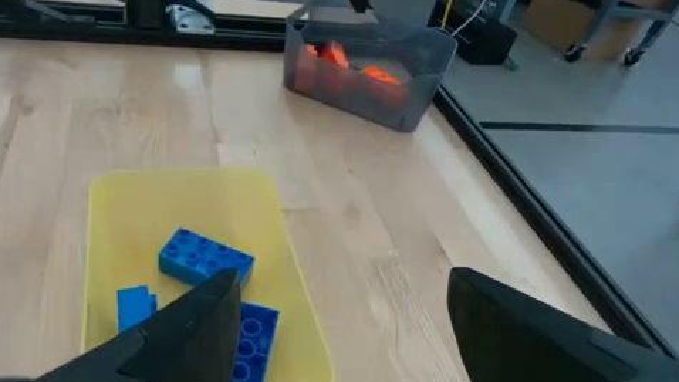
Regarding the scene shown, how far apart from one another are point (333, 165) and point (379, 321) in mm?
183

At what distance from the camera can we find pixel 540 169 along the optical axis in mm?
2194

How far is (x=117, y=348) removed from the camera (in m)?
0.063

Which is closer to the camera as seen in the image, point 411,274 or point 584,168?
point 411,274

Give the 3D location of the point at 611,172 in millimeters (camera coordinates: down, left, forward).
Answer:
(-86, -1303, 2330)

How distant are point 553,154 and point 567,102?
2.151ft

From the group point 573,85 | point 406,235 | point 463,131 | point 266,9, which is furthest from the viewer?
point 573,85

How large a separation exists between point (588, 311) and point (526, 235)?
0.089 m

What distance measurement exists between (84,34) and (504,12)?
2.951 metres

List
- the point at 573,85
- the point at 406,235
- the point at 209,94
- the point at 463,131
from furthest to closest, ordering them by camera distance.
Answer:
1. the point at 573,85
2. the point at 463,131
3. the point at 209,94
4. the point at 406,235

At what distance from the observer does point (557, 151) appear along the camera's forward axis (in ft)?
7.735

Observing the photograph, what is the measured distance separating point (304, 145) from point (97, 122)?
0.689ft

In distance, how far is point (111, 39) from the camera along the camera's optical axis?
1.808 ft

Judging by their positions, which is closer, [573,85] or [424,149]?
[424,149]

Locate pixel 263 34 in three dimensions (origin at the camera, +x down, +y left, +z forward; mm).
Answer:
(-213, 105, 627)

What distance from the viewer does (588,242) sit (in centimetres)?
187.8

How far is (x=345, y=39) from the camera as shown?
0.653 meters

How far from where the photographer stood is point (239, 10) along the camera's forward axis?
2.273 ft

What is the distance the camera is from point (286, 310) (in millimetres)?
316

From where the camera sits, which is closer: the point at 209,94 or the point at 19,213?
the point at 19,213

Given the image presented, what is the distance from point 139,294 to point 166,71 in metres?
0.343

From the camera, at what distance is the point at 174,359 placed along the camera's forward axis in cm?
6.2

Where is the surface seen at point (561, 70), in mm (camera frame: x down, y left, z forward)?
(-788, -1446, 3167)
